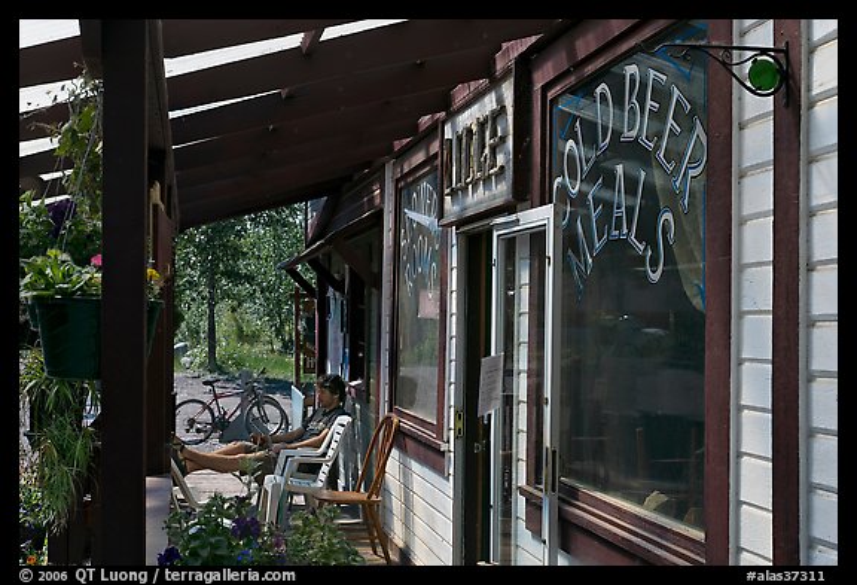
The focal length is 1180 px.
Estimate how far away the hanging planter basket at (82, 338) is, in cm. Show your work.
Opposite edges: (31, 312), (159, 314)
Physical size ≈ 31.4 cm
Apparent size = sqrt((159 - 31)^2 + (314 - 312)^2) = 128 px
Distance = focal length * physical size / apparent size = 1180 * 31.4 / 128 = 289.5 cm
